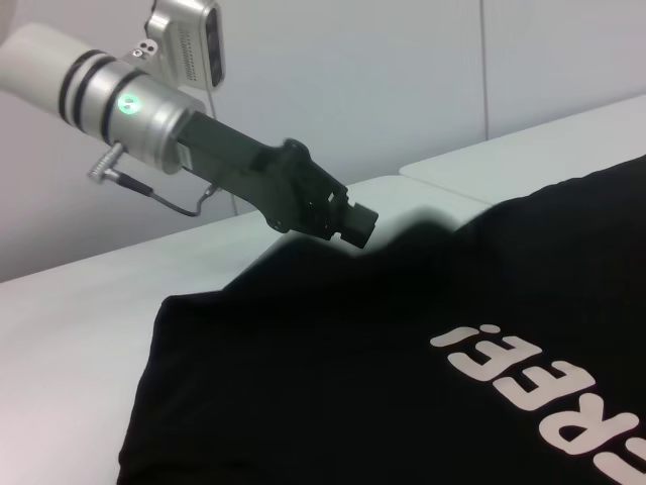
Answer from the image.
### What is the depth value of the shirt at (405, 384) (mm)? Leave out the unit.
376

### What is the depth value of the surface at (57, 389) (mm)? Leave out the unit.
444

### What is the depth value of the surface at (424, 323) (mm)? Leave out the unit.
438

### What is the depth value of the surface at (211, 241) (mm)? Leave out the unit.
681

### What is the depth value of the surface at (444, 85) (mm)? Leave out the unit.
886

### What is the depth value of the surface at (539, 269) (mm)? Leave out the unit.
491

